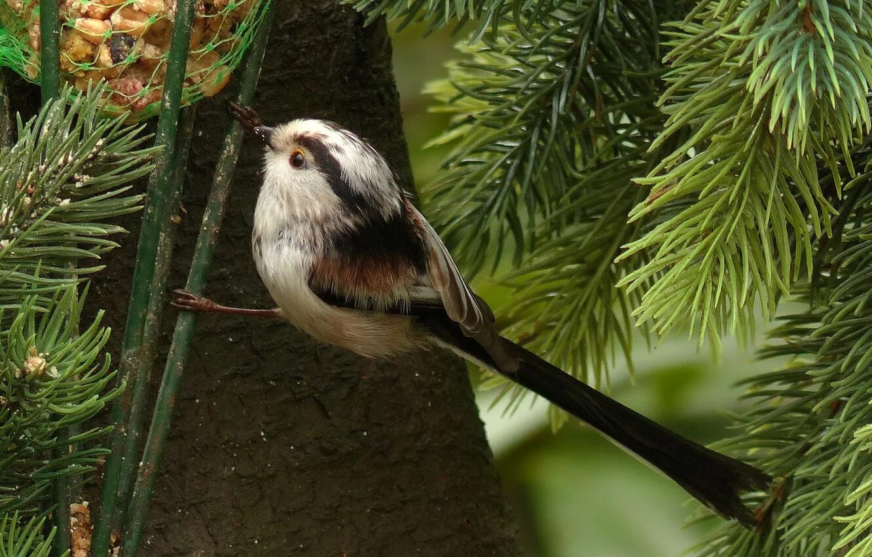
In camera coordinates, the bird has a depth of 31.8 cm.
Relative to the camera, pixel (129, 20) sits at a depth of 26.0 cm.
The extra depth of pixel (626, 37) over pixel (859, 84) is 6.7 cm.
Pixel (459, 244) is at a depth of 32.2 cm.
